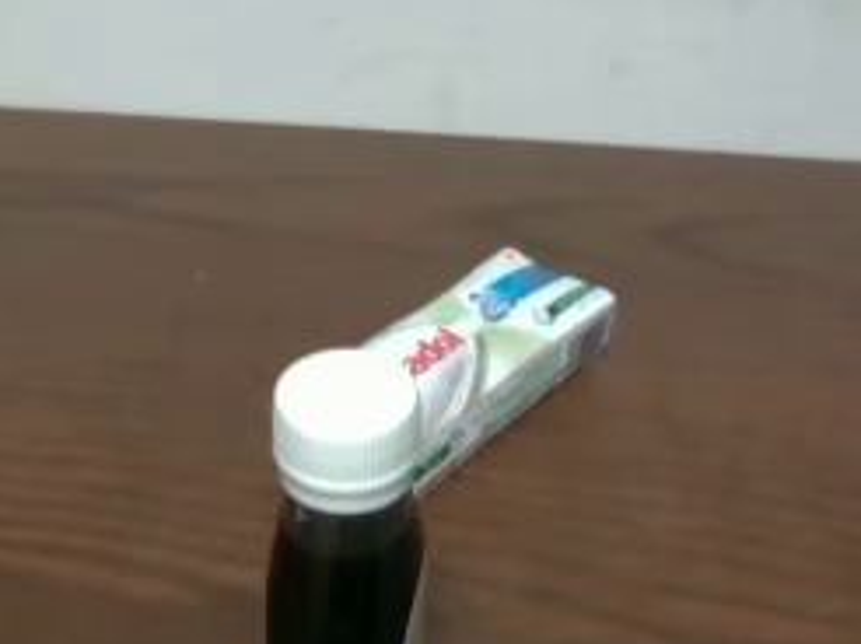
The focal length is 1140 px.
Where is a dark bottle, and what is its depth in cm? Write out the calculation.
Pixel: (351, 533)
Edges: (267, 588), (421, 588)
Size in pixels = 421 − 267 = 154 px
Real size ≈ 3.4 cm
Distance from the camera = focal length × real size ÷ size in pixels = 1140 × 3.4 ÷ 154 = 25.2 cm
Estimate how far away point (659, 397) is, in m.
0.419
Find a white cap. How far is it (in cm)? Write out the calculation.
Pixel: (351, 421)
Edges: (346, 351), (346, 512)
Size in pixels = 512 − 351 = 161 px
Real size ≈ 3.3 cm
Distance from the camera = focal length × real size ÷ size in pixels = 1140 × 3.3 ÷ 161 = 23.4 cm
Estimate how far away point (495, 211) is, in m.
0.544
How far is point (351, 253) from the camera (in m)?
0.505
